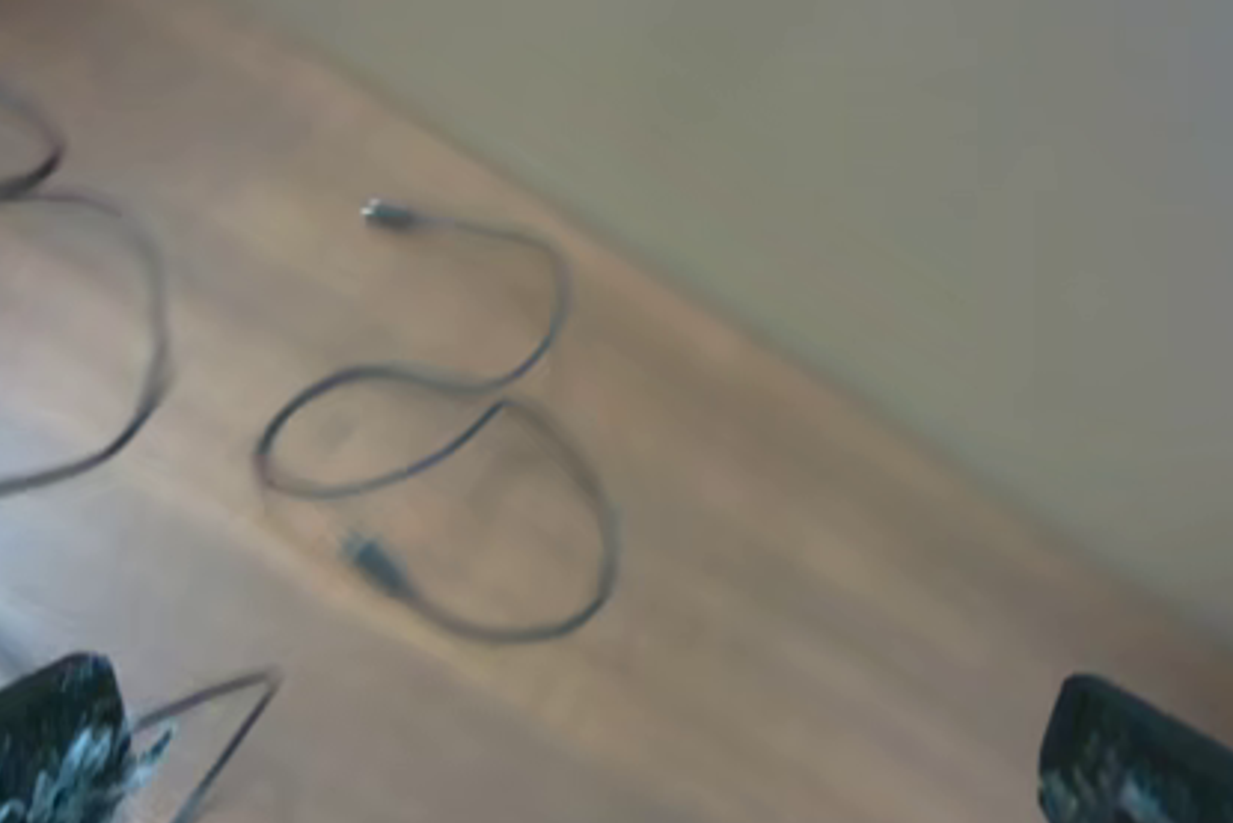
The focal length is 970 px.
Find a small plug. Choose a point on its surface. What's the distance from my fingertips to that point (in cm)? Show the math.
Where the fingertips would meet: pixel (589, 715), depth: about 9.5 cm
Small plug: pixel (363, 551), depth: about 50.1 cm
Ahead = object depth - fingertip depth = 50.1 - 9.5 = 40.6 cm
Right of the fingertips: about -12.1 cm
Down from the fingertips: about 5.8 cm
Straight-line distance = sqrt(ahead^2 + right^2 + down^2) = sqrt(40.6^2 + (-12.1)^2 + 5.8^2) = 42.8 cm
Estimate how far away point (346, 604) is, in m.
0.48
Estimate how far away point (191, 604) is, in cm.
44.4
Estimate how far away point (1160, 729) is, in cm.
7.9
